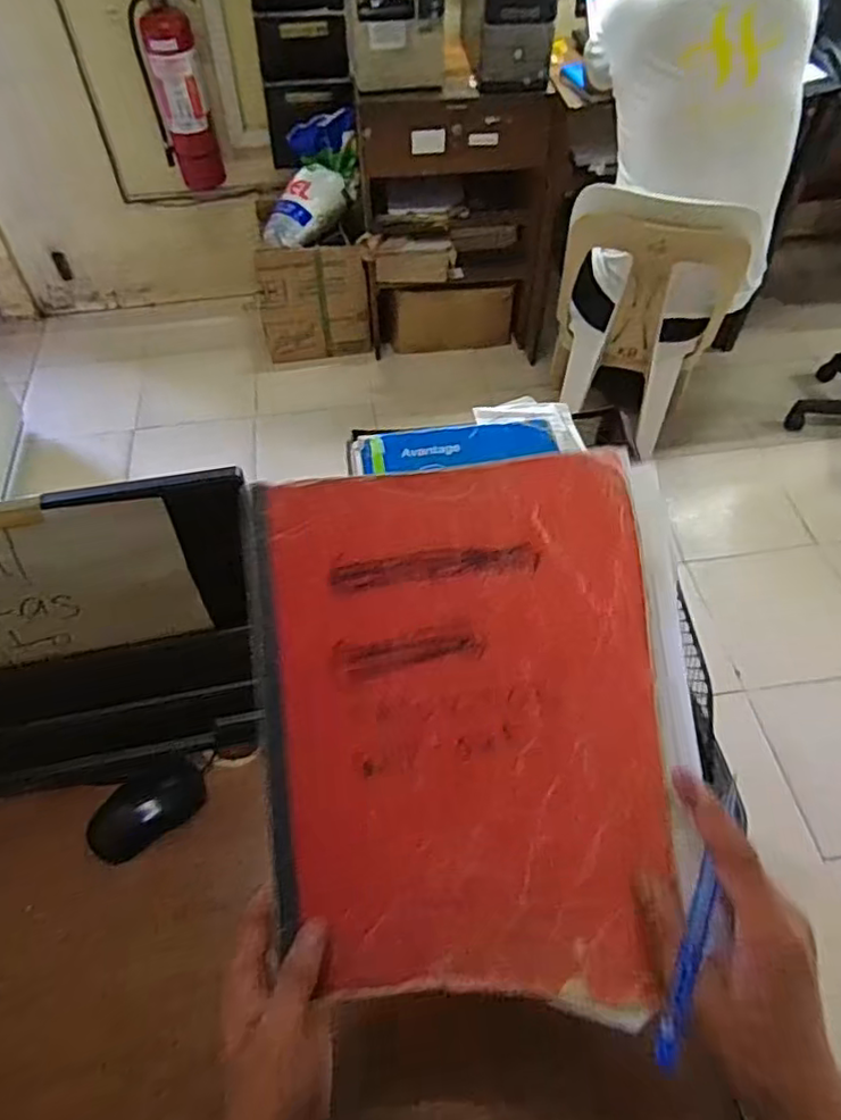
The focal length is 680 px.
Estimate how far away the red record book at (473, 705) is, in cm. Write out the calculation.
Opposite edges: (613, 451), (613, 1028)
Actual size ~ 33.0 cm
Size in the image = 1028 - 451 = 577 px
Depth = focal length * actual size / size in the image = 680 * 33.0 / 577 = 38.9 cm
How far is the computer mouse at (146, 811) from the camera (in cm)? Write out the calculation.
Opposite edges: (88, 848), (202, 771)
Actual size ~ 14.4 cm
Size in the image = sqrt((202 - 88)**2 + (848 - 771)**2) = 138 px
Depth = focal length * actual size / size in the image = 680 * 14.4 / 138 = 71.0 cm
